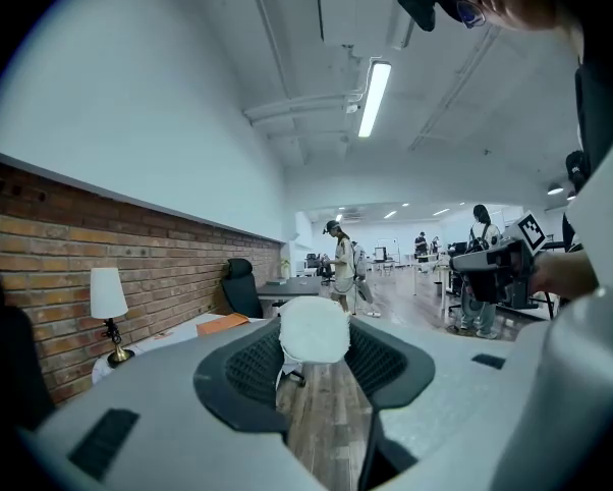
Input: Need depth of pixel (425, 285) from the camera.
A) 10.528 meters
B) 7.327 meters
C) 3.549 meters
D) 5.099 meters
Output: C
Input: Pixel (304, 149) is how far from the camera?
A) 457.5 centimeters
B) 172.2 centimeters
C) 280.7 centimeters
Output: C
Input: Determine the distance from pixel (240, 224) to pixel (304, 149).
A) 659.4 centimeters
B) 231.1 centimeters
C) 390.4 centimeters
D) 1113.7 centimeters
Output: B
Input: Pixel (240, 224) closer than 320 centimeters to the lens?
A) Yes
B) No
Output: A
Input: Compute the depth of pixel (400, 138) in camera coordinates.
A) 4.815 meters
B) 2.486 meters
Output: B
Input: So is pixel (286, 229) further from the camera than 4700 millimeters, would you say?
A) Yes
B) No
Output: B
